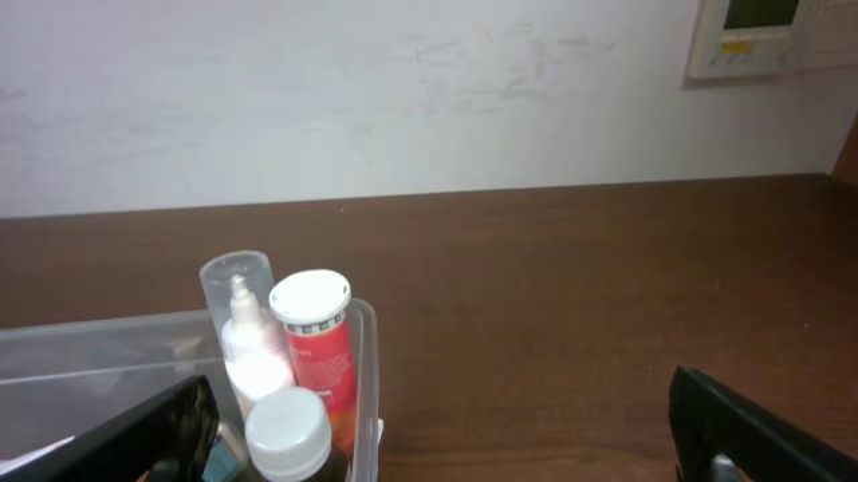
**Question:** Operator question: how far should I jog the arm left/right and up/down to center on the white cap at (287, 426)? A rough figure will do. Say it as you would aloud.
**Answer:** two inches left and two inches down

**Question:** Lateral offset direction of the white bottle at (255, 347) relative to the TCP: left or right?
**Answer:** left

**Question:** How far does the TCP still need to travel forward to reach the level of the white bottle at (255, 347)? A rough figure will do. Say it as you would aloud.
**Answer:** three inches

